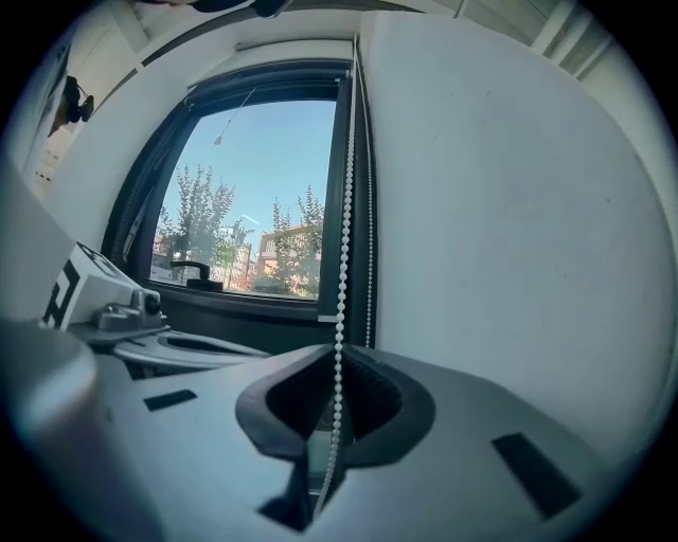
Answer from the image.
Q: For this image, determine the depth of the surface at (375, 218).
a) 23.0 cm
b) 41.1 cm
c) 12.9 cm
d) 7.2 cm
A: a)
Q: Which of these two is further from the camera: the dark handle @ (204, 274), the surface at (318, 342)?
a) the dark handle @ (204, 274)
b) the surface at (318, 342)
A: a)
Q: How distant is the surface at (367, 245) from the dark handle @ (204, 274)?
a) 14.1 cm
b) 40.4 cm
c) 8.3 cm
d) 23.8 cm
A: b)
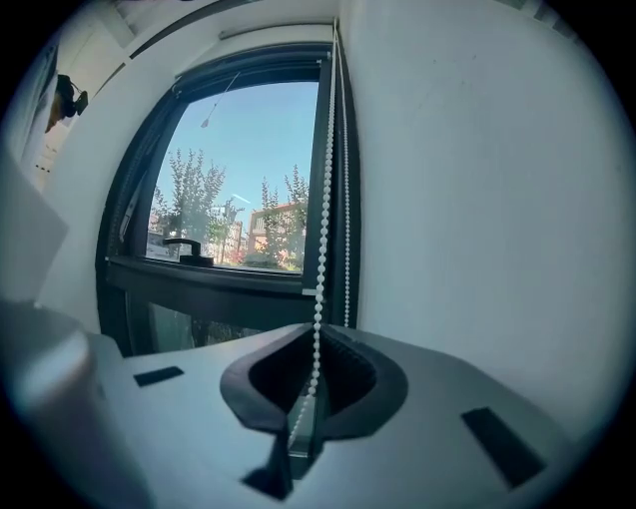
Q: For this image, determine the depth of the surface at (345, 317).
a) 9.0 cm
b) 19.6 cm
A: b)
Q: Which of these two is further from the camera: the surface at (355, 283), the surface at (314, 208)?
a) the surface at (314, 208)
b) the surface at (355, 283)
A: a)
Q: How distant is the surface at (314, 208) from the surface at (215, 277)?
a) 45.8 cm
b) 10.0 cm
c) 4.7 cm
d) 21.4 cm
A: d)
